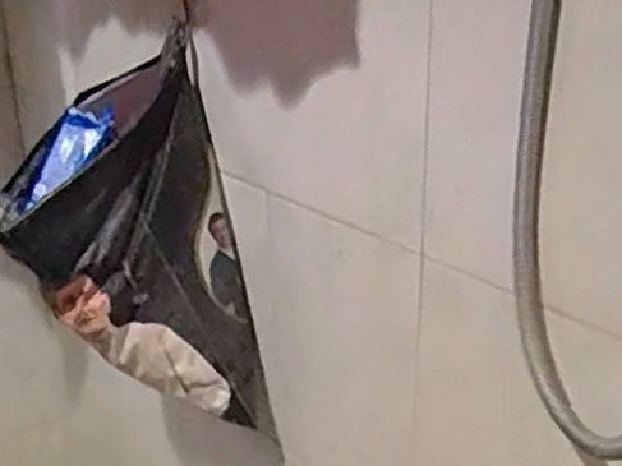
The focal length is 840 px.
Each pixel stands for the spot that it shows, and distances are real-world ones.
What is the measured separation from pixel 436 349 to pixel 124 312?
0.31 m

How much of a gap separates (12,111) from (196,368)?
59.4 cm

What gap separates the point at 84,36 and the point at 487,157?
0.61m

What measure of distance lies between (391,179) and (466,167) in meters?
0.08

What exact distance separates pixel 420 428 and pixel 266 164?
0.28 meters

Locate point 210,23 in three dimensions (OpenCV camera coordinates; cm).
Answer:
(-9.7, -20.1, 79.7)

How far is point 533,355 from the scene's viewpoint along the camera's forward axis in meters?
0.61

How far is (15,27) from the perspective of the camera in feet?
3.75

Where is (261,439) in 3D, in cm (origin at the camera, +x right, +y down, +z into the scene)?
(-5.5, 22.8, 93.2)

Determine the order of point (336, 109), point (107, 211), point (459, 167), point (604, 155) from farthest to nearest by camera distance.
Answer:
1. point (107, 211)
2. point (336, 109)
3. point (459, 167)
4. point (604, 155)

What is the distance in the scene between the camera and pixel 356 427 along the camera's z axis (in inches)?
32.17

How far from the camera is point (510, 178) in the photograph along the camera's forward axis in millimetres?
588

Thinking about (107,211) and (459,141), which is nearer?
(459,141)

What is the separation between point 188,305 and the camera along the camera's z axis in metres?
0.85

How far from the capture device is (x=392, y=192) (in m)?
0.68

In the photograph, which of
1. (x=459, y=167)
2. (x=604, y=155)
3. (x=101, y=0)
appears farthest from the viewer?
(x=101, y=0)

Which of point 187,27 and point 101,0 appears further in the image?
point 101,0

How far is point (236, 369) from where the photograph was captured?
87.8 cm

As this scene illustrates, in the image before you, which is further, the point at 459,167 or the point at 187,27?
the point at 187,27

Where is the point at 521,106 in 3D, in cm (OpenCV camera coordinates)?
(14.1, -8.5, 56.5)

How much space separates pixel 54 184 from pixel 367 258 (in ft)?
1.00

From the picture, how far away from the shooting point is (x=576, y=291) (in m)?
0.60

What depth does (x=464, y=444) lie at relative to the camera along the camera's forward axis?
0.70 m
